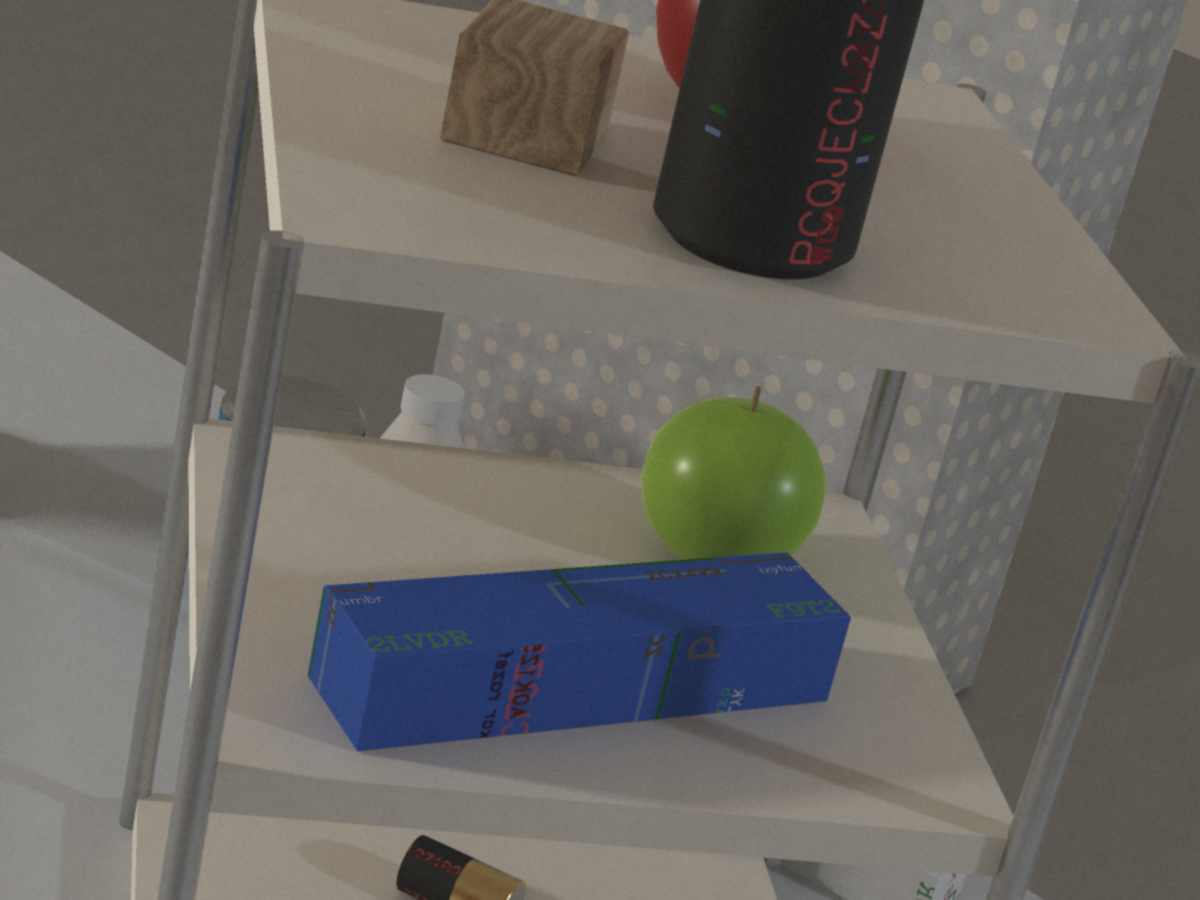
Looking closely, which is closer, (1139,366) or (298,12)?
(1139,366)

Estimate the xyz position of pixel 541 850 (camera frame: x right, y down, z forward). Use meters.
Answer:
(-0.026, 0.181, 1.144)

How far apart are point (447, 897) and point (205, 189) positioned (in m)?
2.842

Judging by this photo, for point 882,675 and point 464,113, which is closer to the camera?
point 464,113

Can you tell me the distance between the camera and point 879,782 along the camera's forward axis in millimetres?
898

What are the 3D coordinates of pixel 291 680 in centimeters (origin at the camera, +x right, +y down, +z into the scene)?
(-10.7, 8.0, 87.8)

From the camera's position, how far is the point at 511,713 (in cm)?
87.0

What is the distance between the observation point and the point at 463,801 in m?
0.842

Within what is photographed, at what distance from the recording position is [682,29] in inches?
34.82

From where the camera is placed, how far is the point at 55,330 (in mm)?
1553

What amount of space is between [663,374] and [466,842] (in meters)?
1.708

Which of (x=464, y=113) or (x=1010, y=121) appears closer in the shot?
(x=464, y=113)

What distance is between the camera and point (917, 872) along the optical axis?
1162 mm

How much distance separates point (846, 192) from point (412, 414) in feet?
1.656

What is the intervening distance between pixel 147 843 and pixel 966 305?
47.3 cm

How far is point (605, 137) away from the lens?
87.7cm

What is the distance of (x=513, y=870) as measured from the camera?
1.126 m

